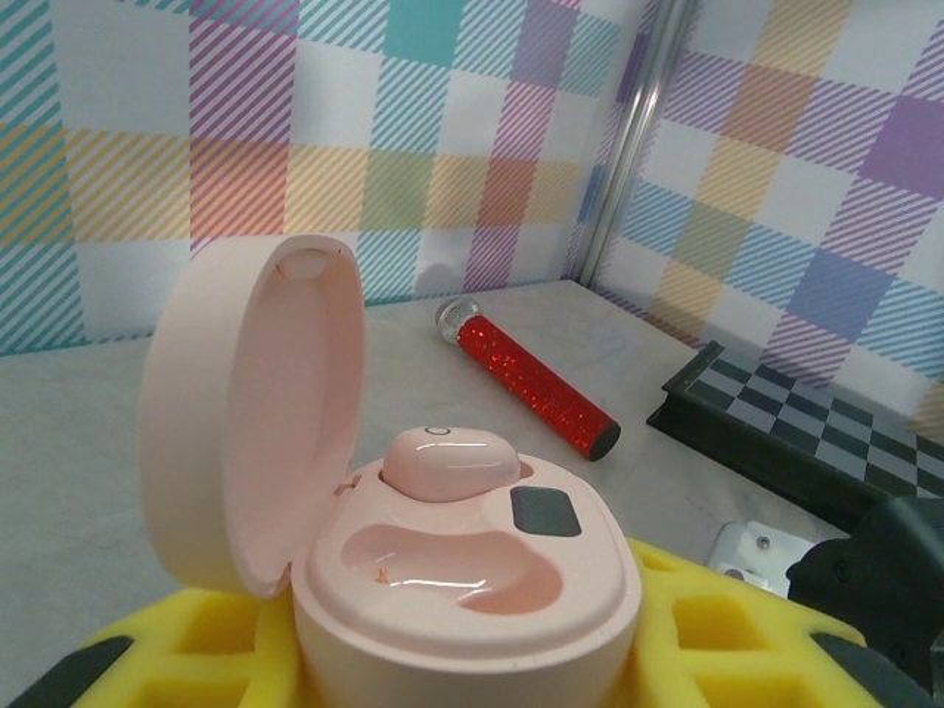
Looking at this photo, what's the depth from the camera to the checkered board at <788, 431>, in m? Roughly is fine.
0.53 metres
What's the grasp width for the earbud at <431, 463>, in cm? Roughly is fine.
1 centimetre
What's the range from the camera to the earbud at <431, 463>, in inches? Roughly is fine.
3 inches
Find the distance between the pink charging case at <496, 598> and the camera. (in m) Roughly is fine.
0.06 metres
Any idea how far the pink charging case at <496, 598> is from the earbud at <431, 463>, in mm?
24 millimetres
